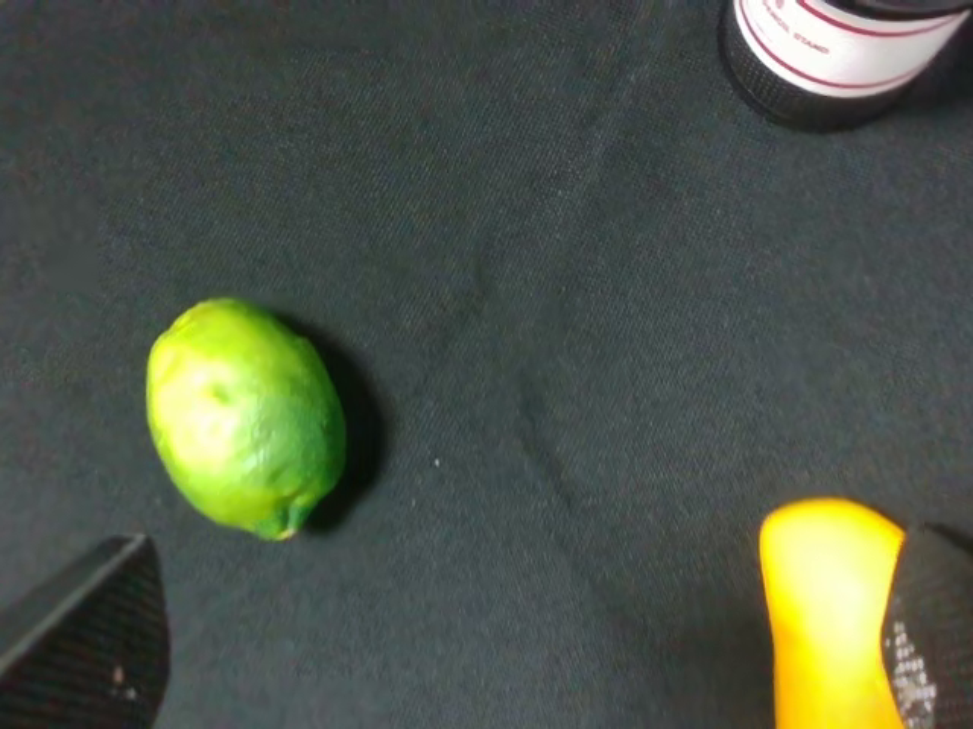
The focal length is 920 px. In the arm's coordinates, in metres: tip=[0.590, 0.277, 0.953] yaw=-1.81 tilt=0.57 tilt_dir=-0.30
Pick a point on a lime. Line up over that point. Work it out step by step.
Lime: at (242, 418)
Where the gripper would land: (480, 551)
Error right in the picture ≈ -0.078 m
Error up in the picture ≈ 0.045 m
Picture right, in the arm's axes = (cos(yaw), sin(yaw)) = (cos(-1.81), sin(-1.81)) = (-0.237, -0.972)
Picture up, in the arm's axes = (-sin(yaw), cos(yaw)) = (0.972, -0.237)
Move = error right × picture right + error up × picture up = -0.078 × (-0.237, -0.972) + 0.045 × (0.972, -0.237) = (0.062, 0.065) m
Goal = tip + move = (0.590, 0.277) + (0.062, 0.065) = (0.652, 0.342) m
Length of the move = √(0.062² + 0.065²) = 0.090 m
Already lined up (within 0.02 m)? 0.090 ≥ 0.02, so no
